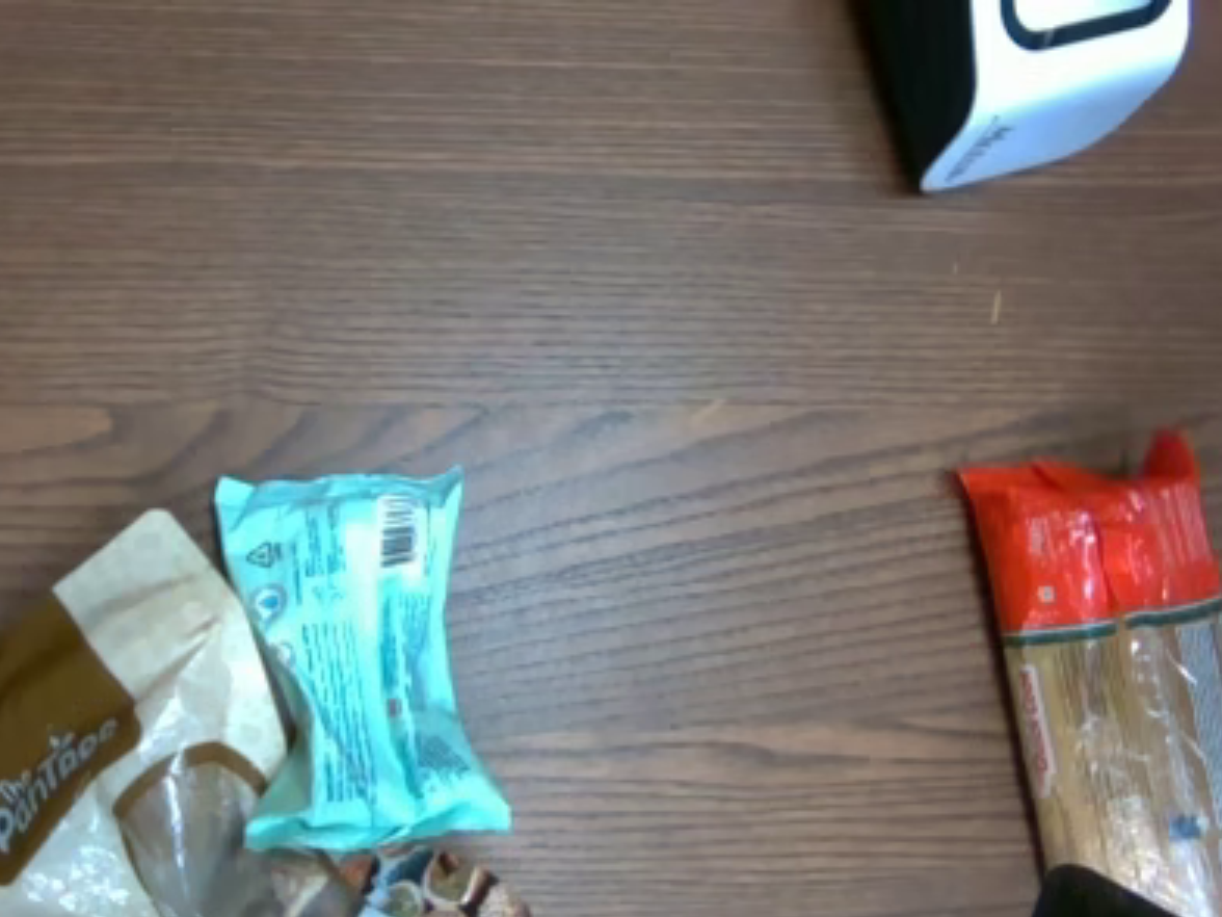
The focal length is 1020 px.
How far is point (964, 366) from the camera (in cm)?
40.3
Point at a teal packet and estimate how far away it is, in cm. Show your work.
Pixel: (341, 541)
Edges: (345, 479), (380, 843)
Span in the image = √((380 − 345)² + (843 − 479)²) = 366 px
True span ≈ 12.3 cm
Distance from the camera = focal length × true span ÷ span in the image = 1020 × 12.3 ÷ 366 = 34.3 cm
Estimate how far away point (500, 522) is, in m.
0.370
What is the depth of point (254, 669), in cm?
32.6
